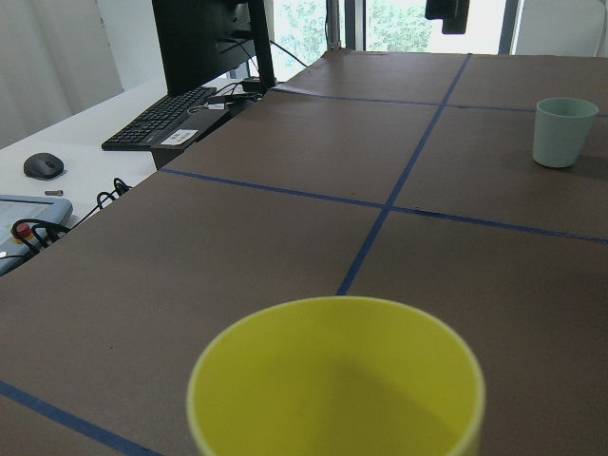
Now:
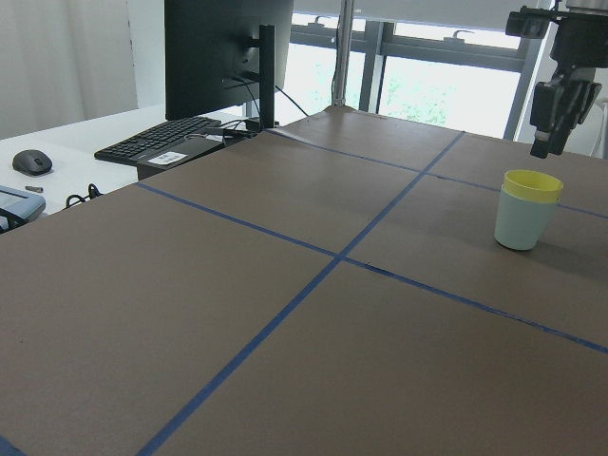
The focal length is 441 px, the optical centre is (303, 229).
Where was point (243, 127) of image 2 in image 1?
[241, 90]
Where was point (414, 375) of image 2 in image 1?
[497, 311]
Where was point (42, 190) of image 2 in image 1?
[62, 193]
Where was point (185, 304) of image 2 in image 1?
[254, 282]
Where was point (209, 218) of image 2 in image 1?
[246, 192]
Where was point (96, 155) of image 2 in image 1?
[103, 146]
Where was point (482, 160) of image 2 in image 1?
[497, 80]
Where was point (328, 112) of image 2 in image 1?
[326, 58]
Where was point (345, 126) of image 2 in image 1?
[349, 71]
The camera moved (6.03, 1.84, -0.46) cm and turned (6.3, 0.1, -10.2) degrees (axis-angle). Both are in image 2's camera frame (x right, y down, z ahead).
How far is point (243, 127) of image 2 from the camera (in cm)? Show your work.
In image 1: (241, 90)
Lens distortion: small
Corrected for the turn = (241, 90) rotated by (-6.3, -0.1, 10.2) degrees = (263, 133)
Parallax in x = 263 - 243 = 20 px
Pixels from centre = 263 - 303 = -40 px
Depth = (focal length * move right - pixels from centre * move ahead) / parallax = (441 * 6.03 - (-40) * (-0.46)) / 20 = (2659.23 - 18.4) / 20 = 2640.83 / 20 = 132.0 cm
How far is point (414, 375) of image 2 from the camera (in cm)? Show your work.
In image 1: (497, 311)
Lens distortion: small
Corrected for the turn = (497, 311) rotated by (-6.3, -0.1, 10.2) degrees = (480, 397)
Parallax in x = 480 - 414 = 66 px
Pixels from centre = 480 - 303 = 177 px
Depth = (focal length * move right - pixels from centre * move ahead) / parallax = (441 * 6.03 - 177 * (-0.46)) / 66 = (2659.23 - (-81.42)) / 66 = 2740.65 / 66 = 41.5 cm
